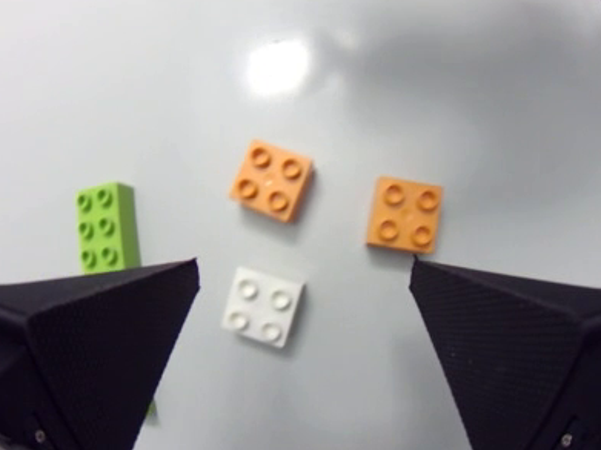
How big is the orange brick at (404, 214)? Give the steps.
Real size ≈ 3.1 cm
Edges: (399, 249), (410, 181)
Size in pixels = √((410 − 399)² + (249 − 181)²) = 69 px
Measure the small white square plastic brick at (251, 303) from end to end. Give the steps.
Real size ≈ 3.1 cm
Edges: (229, 297), (293, 316)
Size in pixels = √((293 − 229)² + (316 − 297)²) = 67 px
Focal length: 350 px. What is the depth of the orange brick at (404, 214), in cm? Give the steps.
Distance from the camera = focal length × real size ÷ size in pixels = 350 × 3.1 ÷ 69 = 15.7 cm
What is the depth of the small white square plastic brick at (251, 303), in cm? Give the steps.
Distance from the camera = focal length × real size ÷ size in pixels = 350 × 3.1 ÷ 67 = 16.2 cm
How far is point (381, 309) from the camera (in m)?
0.164
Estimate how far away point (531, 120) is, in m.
0.172
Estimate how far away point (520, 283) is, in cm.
6.2
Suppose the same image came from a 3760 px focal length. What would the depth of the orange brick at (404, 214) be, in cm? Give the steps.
Distance from the camera = focal length × real size ÷ size in pixels = 3760 × 3.1 ÷ 69 = 168.9 cm
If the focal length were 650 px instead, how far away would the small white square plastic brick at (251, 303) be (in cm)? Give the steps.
Distance from the camera = focal length × real size ÷ size in pixels = 650 × 3.1 ÷ 67 = 30.1 cm
